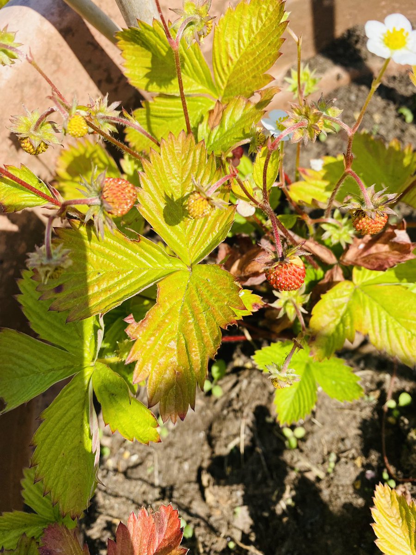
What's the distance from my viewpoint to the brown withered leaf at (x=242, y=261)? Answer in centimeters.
21.3 centimeters
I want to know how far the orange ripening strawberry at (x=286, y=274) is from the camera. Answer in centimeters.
17.1 centimeters
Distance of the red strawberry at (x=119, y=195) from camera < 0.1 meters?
Nope
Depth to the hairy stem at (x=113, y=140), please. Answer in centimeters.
18.5 centimeters
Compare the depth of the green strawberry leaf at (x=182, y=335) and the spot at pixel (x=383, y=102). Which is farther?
The spot at pixel (x=383, y=102)
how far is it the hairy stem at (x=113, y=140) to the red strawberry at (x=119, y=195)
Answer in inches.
1.1 inches
